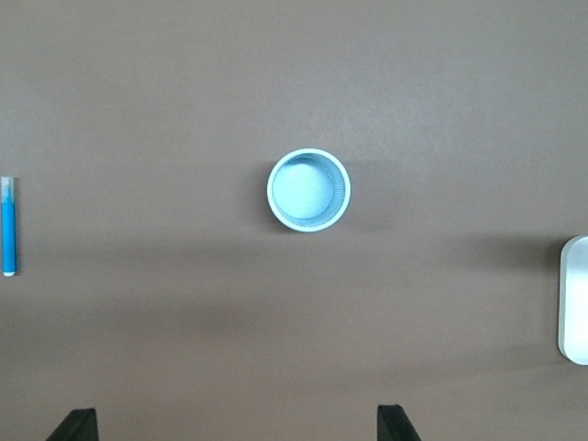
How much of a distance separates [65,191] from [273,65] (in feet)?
1.03

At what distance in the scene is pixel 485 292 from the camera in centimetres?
62.5

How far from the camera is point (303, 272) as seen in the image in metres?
0.62

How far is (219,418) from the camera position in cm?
63.8

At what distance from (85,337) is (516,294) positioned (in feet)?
1.90

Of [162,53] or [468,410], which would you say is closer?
[162,53]

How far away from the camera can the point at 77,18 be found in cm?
59.0

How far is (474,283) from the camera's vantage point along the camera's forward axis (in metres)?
0.62

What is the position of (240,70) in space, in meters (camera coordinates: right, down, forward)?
(-0.067, -0.187, 0.598)

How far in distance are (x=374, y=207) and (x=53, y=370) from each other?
49.0cm

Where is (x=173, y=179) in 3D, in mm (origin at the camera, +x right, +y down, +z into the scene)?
(-156, -53, 609)

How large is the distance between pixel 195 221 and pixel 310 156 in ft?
0.59

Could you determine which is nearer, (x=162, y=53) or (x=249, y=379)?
(x=162, y=53)

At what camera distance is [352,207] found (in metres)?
0.61

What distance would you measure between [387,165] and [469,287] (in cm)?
19.1

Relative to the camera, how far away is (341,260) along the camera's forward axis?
0.62m

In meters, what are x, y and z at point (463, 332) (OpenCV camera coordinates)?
(0.223, 0.148, 0.629)

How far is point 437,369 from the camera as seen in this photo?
634mm

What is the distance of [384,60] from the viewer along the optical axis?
1.963 ft

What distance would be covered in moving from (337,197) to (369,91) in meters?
0.15
